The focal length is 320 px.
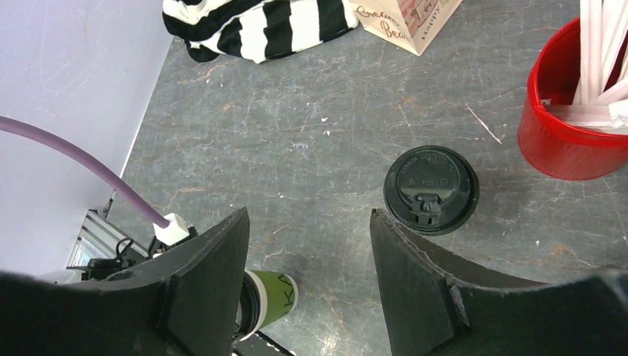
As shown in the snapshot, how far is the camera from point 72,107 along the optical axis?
0.726 m

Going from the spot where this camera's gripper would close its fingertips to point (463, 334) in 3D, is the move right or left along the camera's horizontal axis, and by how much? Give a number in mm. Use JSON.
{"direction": "right", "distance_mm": 30}

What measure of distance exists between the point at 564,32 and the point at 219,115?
0.554 meters

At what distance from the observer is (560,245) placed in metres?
0.343

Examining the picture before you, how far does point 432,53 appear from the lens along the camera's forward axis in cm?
45.7

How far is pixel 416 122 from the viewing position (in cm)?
44.7

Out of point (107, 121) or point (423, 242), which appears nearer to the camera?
point (423, 242)

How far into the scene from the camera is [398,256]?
10.1cm

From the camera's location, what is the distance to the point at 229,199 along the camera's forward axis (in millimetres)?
587

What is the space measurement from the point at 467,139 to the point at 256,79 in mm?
396

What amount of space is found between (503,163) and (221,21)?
22.86 inches

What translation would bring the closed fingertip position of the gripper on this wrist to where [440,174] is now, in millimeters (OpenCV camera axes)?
(124, -21, 156)

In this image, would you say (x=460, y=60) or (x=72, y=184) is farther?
(x=72, y=184)

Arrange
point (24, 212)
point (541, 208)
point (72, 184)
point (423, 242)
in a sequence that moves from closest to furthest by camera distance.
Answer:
point (423, 242)
point (541, 208)
point (24, 212)
point (72, 184)

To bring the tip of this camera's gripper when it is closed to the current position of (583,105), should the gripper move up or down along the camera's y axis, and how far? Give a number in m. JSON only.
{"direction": "up", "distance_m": 0.076}

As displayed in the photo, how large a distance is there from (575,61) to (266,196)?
431 mm

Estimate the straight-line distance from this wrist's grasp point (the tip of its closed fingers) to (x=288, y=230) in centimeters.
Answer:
37.2

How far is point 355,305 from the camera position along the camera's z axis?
43.7cm

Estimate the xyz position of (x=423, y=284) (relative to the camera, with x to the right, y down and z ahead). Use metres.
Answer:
(0.028, 0.026, 0.079)

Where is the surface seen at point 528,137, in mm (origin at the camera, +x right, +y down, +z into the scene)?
(221, -42, 325)

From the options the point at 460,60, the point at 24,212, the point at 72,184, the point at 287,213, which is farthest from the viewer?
the point at 72,184

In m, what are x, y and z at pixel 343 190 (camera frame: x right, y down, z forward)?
(0.046, 0.017, 0.481)

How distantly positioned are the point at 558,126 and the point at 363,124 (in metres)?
0.273

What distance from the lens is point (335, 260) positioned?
1.524 feet

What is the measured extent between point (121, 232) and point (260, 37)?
53.3 centimetres

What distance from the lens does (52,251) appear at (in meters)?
0.775

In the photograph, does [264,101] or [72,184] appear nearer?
[264,101]
